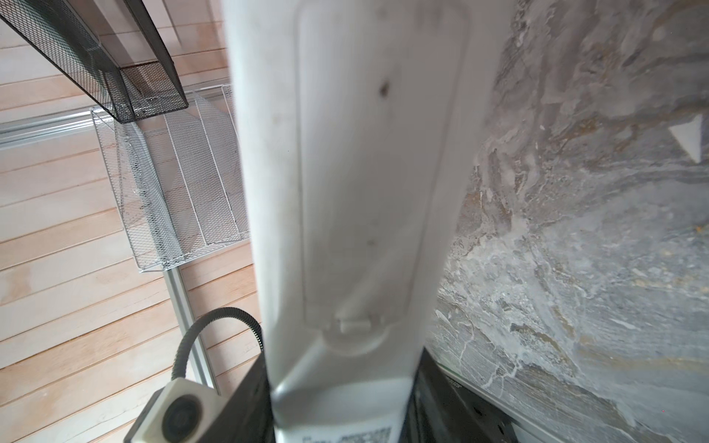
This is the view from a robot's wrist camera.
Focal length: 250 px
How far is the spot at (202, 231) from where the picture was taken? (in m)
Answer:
0.551 m
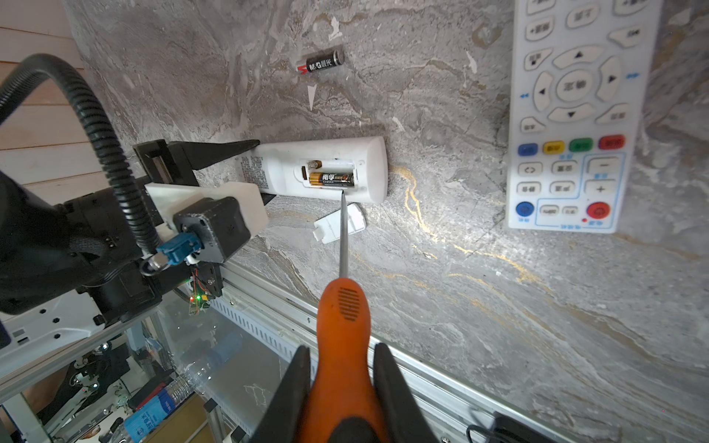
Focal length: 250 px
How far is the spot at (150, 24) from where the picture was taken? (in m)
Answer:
0.313 m
